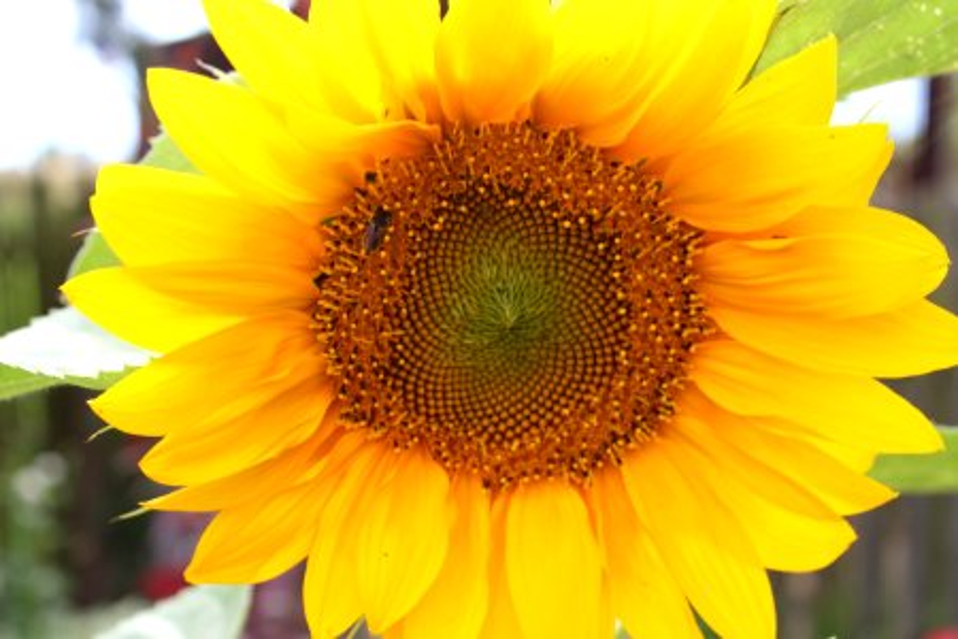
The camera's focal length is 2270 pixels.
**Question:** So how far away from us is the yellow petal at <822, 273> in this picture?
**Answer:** 46.5 centimeters

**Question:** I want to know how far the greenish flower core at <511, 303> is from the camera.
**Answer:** 50.5 centimeters

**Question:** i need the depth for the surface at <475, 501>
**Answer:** 49.9 centimeters

